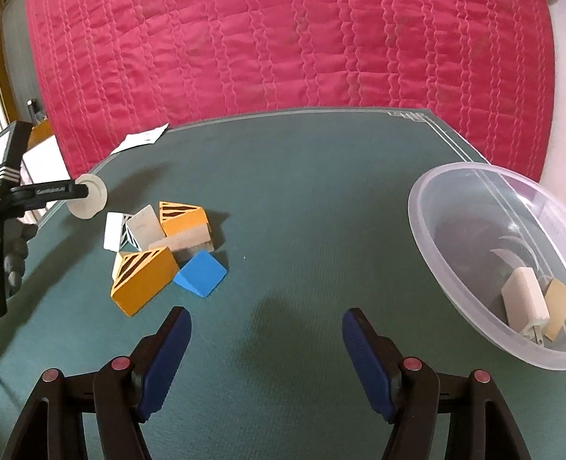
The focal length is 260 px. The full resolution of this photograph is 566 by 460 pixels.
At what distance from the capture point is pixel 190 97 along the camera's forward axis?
0.58 metres

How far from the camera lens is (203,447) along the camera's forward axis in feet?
0.33

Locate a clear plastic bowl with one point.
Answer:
[456, 259]

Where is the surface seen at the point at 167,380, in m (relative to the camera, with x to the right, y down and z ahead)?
(-0.039, 0.052, 0.073)

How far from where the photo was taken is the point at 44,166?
2.714ft

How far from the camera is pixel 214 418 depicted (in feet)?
0.37

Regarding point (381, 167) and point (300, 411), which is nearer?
point (300, 411)

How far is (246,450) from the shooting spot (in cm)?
9.9

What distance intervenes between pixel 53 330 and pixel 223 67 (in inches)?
24.24

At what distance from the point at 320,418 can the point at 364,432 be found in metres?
0.03

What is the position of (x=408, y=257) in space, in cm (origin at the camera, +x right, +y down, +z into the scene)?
(9.8, 2.1, 18.7)

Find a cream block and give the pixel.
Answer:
(524, 306)

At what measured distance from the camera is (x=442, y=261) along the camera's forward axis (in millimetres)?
135

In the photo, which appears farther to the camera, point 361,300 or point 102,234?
point 102,234

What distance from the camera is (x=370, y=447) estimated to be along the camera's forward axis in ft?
0.30

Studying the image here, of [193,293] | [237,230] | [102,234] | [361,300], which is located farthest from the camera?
[102,234]

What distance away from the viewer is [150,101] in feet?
1.94

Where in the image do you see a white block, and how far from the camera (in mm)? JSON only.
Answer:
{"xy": [114, 232], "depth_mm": 240}

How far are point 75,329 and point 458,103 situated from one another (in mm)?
814

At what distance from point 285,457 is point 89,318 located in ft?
0.63

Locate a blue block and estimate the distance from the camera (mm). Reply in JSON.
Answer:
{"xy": [201, 272], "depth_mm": 187}
